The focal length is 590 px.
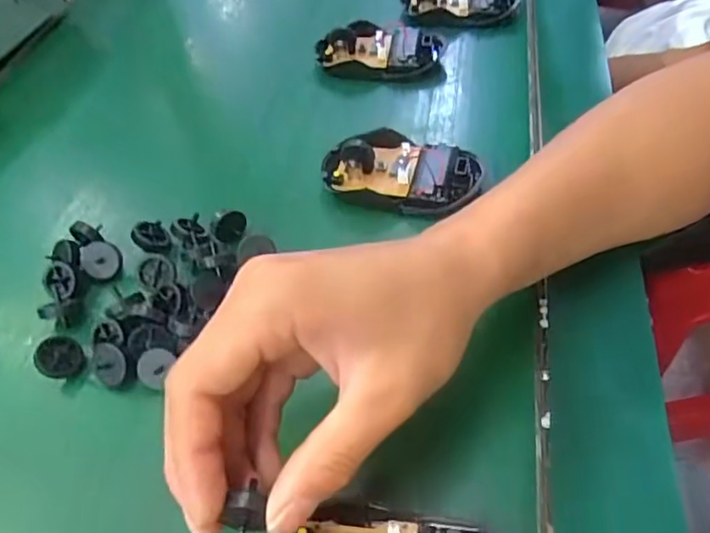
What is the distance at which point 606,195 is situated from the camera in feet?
0.878

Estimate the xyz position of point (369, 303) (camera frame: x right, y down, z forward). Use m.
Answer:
(0.005, 0.013, 0.199)

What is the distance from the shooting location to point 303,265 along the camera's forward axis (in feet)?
0.650

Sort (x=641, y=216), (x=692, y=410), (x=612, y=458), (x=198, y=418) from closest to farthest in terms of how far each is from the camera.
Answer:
(x=198, y=418)
(x=612, y=458)
(x=641, y=216)
(x=692, y=410)

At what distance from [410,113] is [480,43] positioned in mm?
111

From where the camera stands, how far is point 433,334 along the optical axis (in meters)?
0.206

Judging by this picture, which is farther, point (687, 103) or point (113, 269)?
point (113, 269)

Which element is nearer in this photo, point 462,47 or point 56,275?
point 56,275

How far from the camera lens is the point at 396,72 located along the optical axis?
0.437 m

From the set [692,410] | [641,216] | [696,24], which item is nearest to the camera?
[641,216]

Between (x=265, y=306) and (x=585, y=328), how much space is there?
0.172 metres

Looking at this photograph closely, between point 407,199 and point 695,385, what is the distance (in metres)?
0.957

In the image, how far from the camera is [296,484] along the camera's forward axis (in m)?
0.194

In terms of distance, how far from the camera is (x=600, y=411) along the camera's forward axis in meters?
0.255

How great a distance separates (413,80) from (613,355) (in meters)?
0.256

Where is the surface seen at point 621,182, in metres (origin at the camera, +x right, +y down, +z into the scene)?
(0.126, -0.039, 0.272)

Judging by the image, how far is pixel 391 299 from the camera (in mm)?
202

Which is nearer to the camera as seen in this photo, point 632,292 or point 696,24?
point 632,292

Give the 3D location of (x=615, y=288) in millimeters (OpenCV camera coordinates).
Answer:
(135, 12, 296)

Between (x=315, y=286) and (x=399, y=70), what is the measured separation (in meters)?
0.287

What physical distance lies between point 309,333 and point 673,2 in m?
0.756

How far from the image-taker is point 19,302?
0.801 meters

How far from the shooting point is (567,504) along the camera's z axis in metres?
0.253
